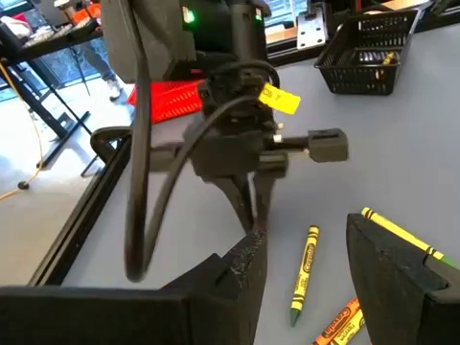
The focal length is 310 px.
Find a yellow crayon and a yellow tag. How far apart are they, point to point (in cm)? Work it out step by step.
Yellow crayon: pixel (302, 283), depth ≈ 25.8 cm
Yellow tag: pixel (283, 101), depth ≈ 24.8 cm
Gap in the image plane ≈ 15.0 cm
Depth gap = 25.8 - 24.8 = 1.0 cm
Distance = sqrt(gap in the image plane^2 + depth gap^2) = sqrt(15.0^2 + 1.0^2) = 15.0 cm
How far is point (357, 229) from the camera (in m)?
0.090
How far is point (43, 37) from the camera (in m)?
1.763
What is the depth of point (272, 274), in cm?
27.9
